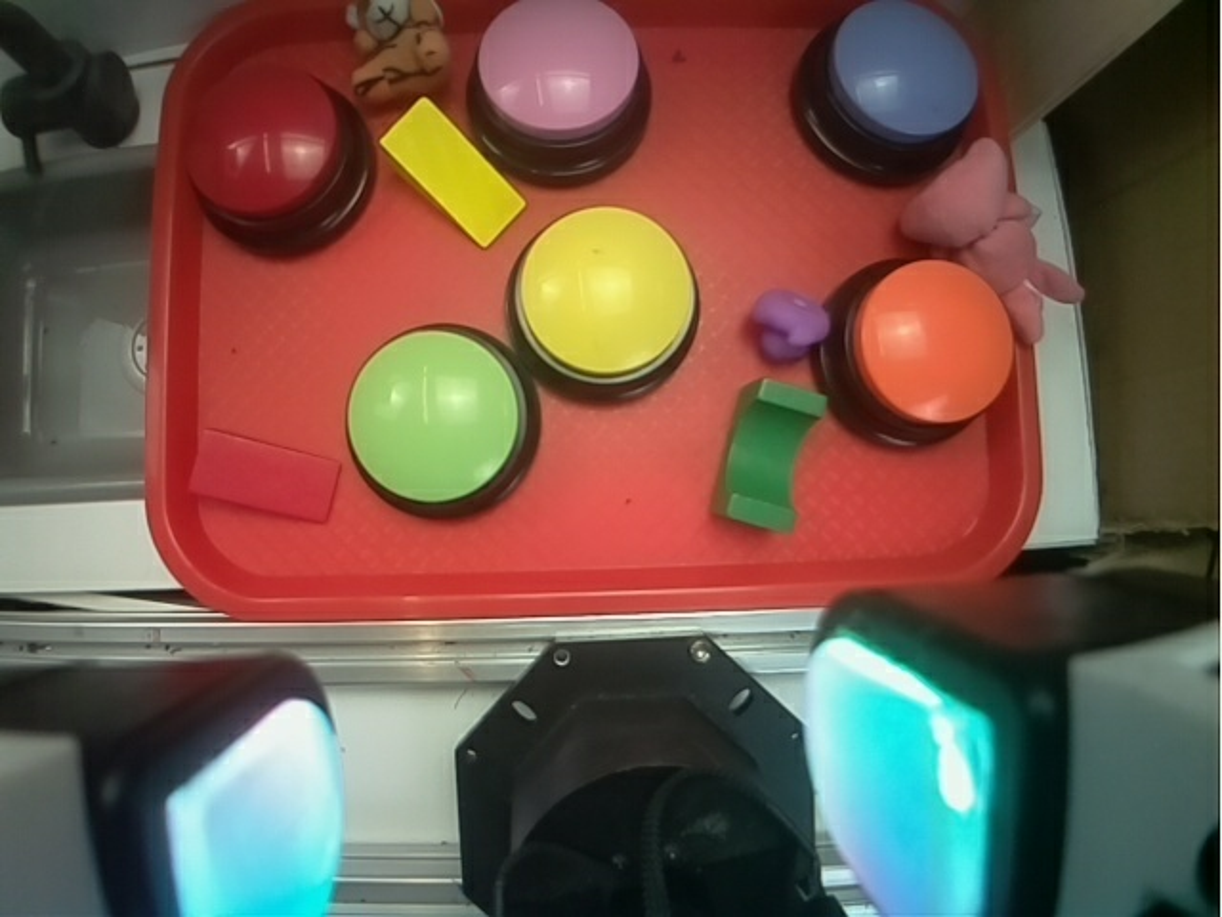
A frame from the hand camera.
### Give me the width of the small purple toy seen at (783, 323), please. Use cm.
3.1 centimetres

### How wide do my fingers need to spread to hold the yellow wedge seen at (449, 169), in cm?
3.0 centimetres

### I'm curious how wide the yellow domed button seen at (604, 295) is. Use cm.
7.7 centimetres

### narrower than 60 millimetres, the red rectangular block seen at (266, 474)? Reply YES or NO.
YES

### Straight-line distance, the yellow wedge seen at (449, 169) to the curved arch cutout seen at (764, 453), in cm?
19.2 centimetres

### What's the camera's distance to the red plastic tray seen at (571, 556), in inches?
11.4 inches

